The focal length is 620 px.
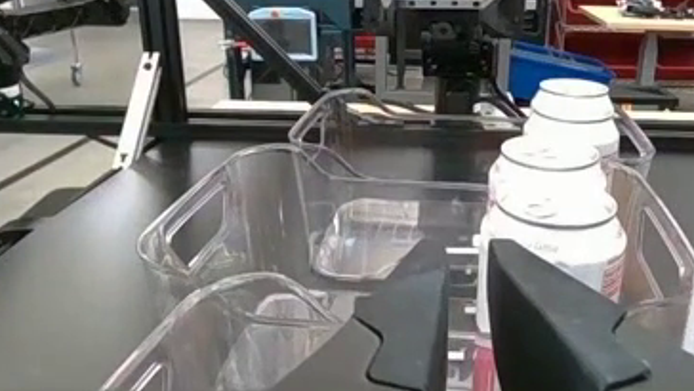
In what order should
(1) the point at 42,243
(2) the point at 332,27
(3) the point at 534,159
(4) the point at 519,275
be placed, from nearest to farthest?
(4) the point at 519,275, (3) the point at 534,159, (1) the point at 42,243, (2) the point at 332,27

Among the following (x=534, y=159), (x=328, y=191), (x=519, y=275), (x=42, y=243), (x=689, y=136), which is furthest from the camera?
(x=689, y=136)

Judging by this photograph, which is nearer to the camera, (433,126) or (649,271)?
(649,271)

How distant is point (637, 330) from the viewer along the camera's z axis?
70mm

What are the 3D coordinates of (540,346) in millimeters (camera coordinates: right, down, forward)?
(24, 19, 76)

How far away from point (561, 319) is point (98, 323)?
415 millimetres

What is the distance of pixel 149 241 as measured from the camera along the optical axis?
1.044ft

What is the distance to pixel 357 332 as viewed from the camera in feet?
0.23

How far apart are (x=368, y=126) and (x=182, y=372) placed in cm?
50.9

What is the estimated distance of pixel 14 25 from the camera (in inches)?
32.64

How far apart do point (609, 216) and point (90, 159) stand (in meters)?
3.70

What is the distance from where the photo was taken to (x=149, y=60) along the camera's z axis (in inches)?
29.92

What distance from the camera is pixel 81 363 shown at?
39.8 cm

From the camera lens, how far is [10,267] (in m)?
0.51

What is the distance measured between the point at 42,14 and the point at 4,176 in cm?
285.0

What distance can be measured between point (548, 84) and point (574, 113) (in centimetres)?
8.2

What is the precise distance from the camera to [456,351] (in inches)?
14.80

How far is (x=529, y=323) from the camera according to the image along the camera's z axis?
80 millimetres

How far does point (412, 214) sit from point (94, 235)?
0.29m

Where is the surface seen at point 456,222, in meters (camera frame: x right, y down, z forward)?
(0.082, 0.019, 0.454)

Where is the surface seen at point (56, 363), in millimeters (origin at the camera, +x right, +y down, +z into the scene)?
(-174, 101, 399)

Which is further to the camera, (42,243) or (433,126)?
(433,126)

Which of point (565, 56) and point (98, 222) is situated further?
point (565, 56)
